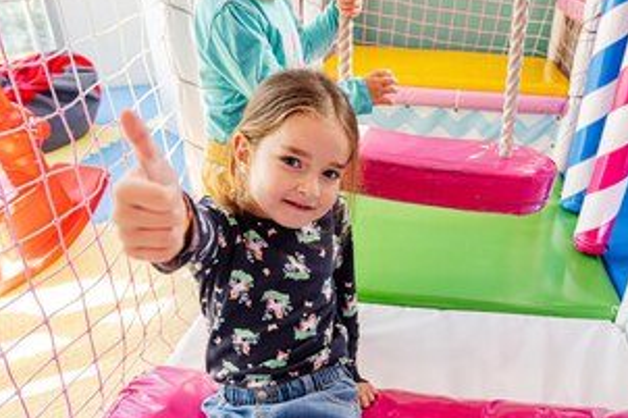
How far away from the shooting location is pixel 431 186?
3.65 feet

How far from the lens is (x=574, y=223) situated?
1622mm

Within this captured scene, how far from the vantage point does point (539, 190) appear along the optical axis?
3.47ft

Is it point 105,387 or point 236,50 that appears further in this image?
point 105,387

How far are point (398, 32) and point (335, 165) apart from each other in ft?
7.46

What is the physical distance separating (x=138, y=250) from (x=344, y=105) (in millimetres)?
351

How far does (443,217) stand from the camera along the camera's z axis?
5.53 feet

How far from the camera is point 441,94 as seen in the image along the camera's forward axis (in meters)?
2.14

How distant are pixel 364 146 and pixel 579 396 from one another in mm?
654

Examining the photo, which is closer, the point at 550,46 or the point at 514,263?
the point at 514,263

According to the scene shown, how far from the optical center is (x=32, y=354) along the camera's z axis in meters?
1.40

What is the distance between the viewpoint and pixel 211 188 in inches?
36.8

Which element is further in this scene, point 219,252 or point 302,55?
point 302,55

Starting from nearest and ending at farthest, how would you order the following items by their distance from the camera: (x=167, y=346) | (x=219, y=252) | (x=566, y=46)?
(x=219, y=252)
(x=167, y=346)
(x=566, y=46)

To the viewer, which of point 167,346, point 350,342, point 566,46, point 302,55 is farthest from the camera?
point 566,46

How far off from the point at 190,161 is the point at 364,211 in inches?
22.0

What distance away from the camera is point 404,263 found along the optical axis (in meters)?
1.47

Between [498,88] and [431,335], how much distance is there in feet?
4.30

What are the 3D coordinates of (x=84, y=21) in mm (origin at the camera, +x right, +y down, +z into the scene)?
(-1395, -1156, 3948)

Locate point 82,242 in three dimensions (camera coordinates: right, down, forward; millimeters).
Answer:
(-713, 115, 1932)

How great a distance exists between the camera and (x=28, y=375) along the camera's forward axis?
1332mm

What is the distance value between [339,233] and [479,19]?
218 centimetres

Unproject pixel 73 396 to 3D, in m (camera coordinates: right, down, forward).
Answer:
(-0.50, 0.40, 1.27)
